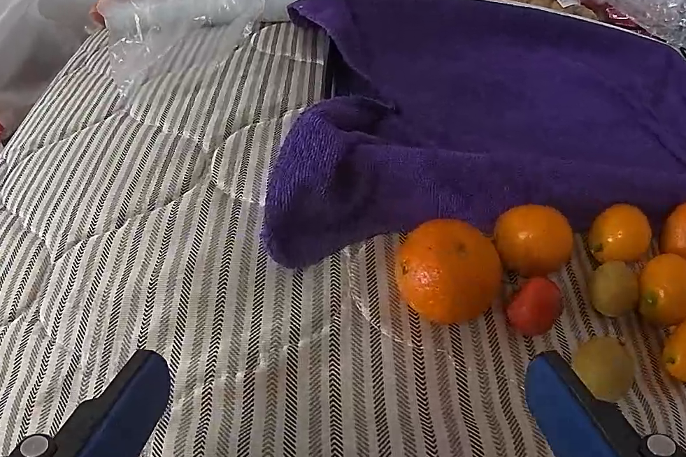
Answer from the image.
### What's the spatial distance between the striped quilt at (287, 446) and the purple towel at (496, 110)? Use a full sentence.
The segment joining the striped quilt and the purple towel has a length of 0.223 meters.

### The fruits and the striped quilt: which is further from the camera? Use a full sentence.
Of the fruits and the striped quilt, the one sitting further away is the fruits.

### Give your best guess for how wide the largest orange is. Use a full sentence.
The largest orange is approximately 0.041 meters in width.

### For my depth test, please say which of the purple towel and the largest orange is the farther object. Use a full sentence.
Of the purple towel and the largest orange, the more remote from the camera is the purple towel.

### i need the depth for the small red fruit
Use a full sentence.
The small red fruit sits 0.152 meters from the camera.

